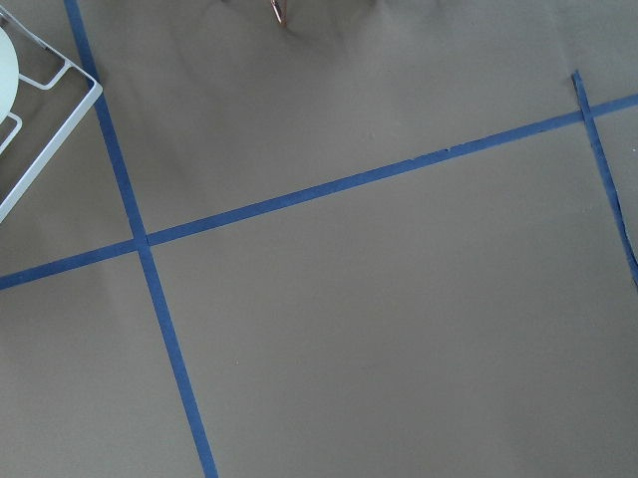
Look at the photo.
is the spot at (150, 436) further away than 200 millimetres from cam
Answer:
yes
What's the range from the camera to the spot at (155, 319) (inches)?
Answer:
around 15 inches
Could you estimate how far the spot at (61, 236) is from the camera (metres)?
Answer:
around 0.37 metres
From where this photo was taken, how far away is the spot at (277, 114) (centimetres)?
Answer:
around 39 centimetres
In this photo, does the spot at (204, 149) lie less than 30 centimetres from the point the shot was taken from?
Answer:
no
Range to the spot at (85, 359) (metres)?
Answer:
around 0.36 metres
